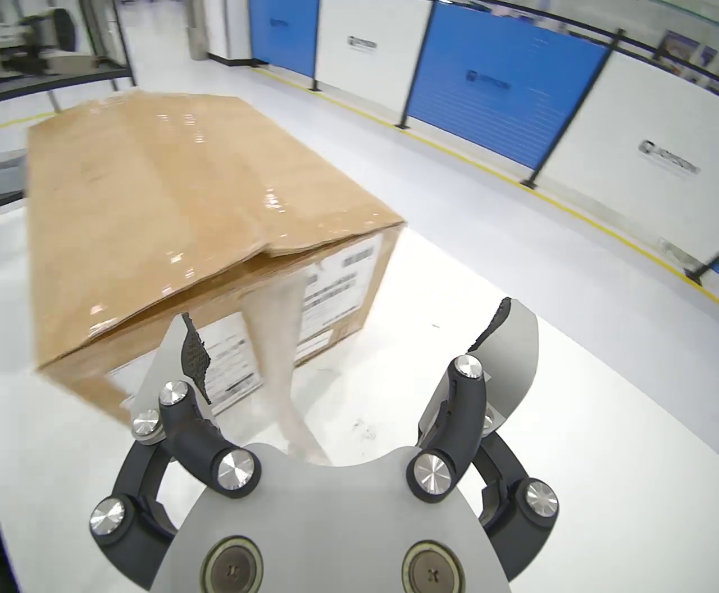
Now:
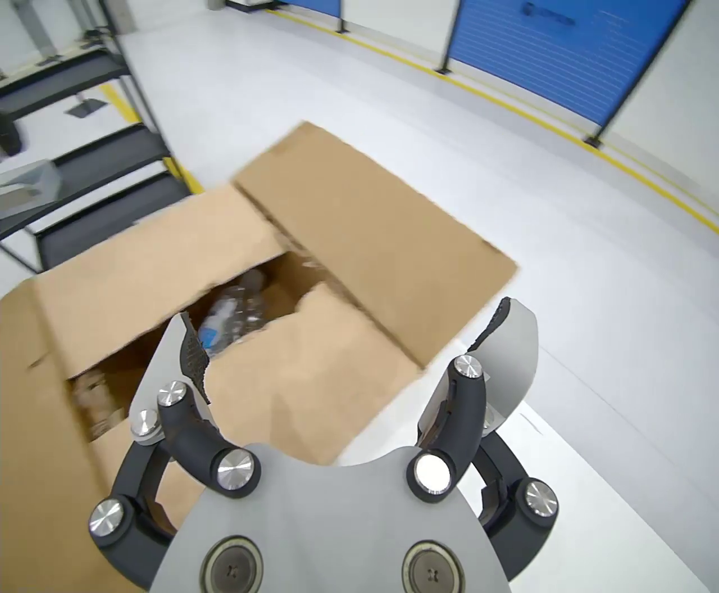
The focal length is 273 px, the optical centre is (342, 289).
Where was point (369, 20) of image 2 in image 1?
[338, 81]
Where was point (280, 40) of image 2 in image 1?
[259, 91]
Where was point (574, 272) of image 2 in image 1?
[525, 280]
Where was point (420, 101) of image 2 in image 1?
[384, 146]
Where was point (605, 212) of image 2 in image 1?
[545, 235]
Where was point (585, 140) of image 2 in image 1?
[522, 183]
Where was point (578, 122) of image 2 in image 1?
[515, 168]
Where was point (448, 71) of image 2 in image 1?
[406, 126]
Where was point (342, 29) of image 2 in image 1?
[315, 87]
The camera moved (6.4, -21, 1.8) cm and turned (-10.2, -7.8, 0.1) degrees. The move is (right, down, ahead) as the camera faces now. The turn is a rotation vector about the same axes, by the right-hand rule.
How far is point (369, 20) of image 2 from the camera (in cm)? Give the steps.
In image 1: (338, 81)
Lens distortion: too large to triangulate
Estimated depth ≈ 255.0 cm
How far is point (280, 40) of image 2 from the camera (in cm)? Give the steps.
In image 1: (259, 91)
Lens distortion: too large to triangulate
Estimated depth ≈ 260.0 cm
